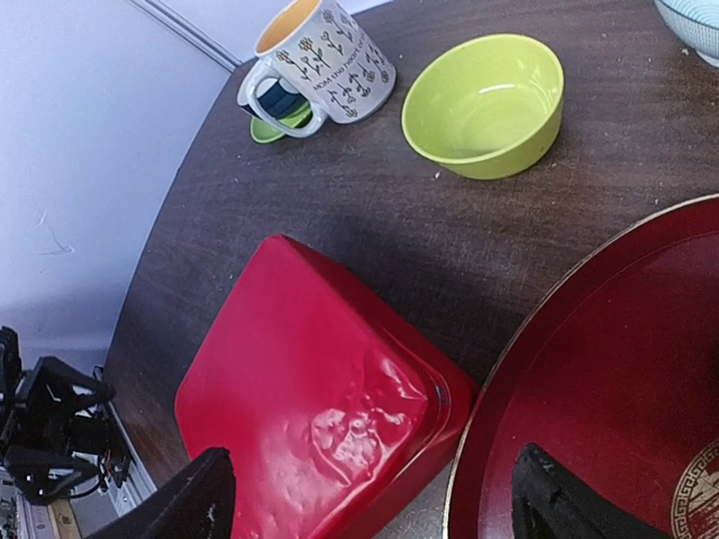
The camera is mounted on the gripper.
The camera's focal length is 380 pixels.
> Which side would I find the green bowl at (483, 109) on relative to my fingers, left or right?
Looks like right.
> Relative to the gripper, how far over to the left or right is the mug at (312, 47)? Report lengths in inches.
About 1.8 inches to the left.
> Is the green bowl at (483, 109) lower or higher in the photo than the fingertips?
In the photo, the green bowl at (483, 109) appears higher than the fingertips.
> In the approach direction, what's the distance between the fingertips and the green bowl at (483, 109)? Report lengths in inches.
Roughly 8.7 inches.
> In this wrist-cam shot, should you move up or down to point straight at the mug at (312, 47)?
Shift up, then it points at the mug at (312, 47).
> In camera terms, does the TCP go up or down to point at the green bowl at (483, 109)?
Looks like up.
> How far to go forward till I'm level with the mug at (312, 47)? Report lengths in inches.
I'd say 10.5 inches.
